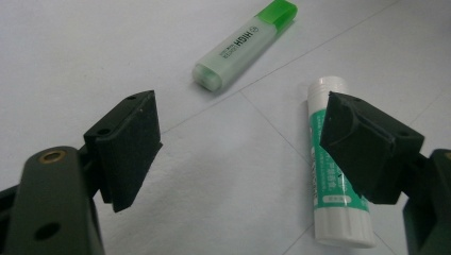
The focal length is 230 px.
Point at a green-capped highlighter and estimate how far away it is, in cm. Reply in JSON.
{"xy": [243, 45], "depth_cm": 16.9}
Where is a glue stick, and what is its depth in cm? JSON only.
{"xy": [332, 175], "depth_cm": 11.5}
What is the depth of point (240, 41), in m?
0.17
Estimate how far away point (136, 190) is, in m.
0.09
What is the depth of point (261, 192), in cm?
13.0
